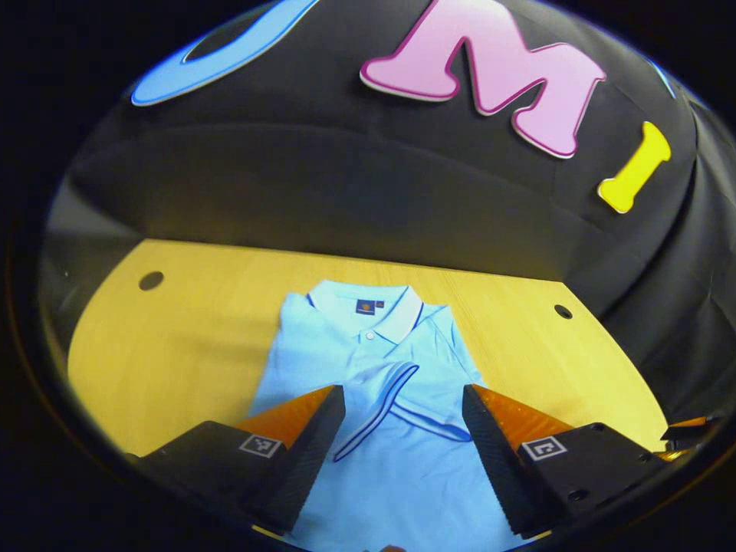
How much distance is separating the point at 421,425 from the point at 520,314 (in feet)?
1.066

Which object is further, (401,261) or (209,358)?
(401,261)

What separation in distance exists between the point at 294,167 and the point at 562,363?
55.2cm

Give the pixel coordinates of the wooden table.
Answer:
(170, 345)

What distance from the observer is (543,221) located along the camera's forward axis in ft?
1.210

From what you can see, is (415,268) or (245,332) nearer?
(245,332)

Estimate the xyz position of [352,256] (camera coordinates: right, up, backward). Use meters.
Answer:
(-0.030, 0.041, -0.457)

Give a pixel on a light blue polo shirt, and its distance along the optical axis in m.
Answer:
[385, 468], 0.162 m

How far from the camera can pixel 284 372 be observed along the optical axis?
24.4 cm

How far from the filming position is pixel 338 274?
41.6cm

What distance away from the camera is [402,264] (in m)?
0.474

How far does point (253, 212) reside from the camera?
0.361 meters

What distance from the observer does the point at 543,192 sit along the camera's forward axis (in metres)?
0.315

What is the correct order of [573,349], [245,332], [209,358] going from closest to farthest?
[209,358] < [245,332] < [573,349]

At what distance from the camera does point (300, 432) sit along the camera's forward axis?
82 millimetres

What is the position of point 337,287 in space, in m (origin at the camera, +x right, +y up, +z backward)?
(-0.046, -0.020, -0.369)

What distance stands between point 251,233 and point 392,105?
32.4cm

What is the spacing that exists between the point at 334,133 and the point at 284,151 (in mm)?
71

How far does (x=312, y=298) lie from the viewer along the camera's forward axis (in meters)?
0.341
